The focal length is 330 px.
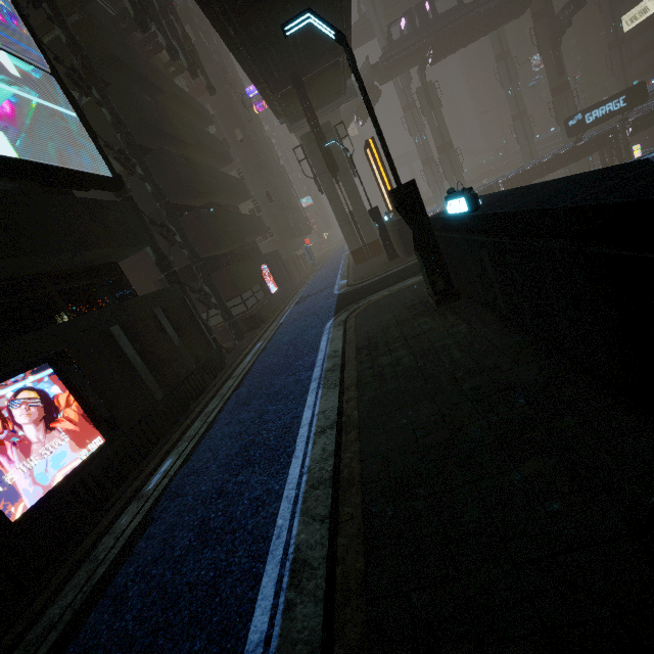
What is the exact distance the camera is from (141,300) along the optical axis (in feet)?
31.4

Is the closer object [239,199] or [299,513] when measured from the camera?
[299,513]

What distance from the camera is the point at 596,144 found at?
36125mm

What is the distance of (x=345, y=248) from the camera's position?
47250 millimetres

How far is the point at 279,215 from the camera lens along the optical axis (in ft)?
108

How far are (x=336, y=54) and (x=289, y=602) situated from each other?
22.7 meters

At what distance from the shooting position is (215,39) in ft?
112

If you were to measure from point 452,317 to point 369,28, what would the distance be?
217ft

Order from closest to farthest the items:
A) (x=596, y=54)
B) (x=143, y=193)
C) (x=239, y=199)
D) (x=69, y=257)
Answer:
(x=69, y=257) < (x=143, y=193) < (x=239, y=199) < (x=596, y=54)

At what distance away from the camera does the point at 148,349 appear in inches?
353

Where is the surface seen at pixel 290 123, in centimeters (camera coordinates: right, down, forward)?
(-265, -1487, 2386)

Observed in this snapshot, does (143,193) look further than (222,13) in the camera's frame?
Yes

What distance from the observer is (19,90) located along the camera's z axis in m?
8.11

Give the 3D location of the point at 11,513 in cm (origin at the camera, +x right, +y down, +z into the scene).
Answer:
(-482, 285, 500)

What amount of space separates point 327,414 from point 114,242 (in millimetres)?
8247

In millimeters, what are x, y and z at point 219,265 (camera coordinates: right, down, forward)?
(-6213, -3563, 18844)

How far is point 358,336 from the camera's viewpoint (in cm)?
888

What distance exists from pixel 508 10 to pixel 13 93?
5122 cm

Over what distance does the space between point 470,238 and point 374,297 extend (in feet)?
21.1

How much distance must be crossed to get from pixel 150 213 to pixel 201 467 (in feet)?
48.4

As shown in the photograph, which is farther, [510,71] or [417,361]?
[510,71]

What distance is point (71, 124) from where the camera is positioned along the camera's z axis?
937 centimetres

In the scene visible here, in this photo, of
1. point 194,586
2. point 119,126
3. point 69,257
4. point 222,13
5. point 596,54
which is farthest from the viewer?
point 596,54
